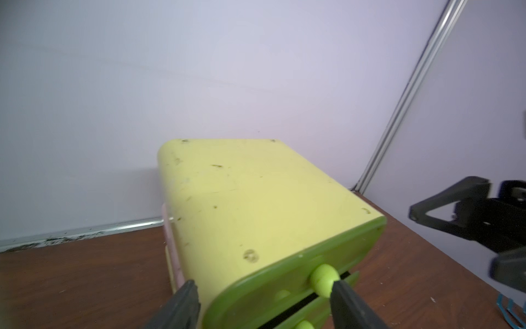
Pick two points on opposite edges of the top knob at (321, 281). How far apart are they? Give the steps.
True size ≈ 2.3 cm
Edge pixels: (316, 292), (331, 266)
Apparent size = √((331 − 316)² + (292 − 266)²) = 30 px
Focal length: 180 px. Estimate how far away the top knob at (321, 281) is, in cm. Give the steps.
Distance = focal length × true size ÷ apparent size = 180 × 2.3 ÷ 30 = 13.8 cm
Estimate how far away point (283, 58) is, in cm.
37.4
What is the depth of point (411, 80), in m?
0.590
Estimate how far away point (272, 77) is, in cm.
38.3
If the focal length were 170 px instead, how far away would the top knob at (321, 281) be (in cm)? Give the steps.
Distance = focal length × true size ÷ apparent size = 170 × 2.3 ÷ 30 = 13.0 cm
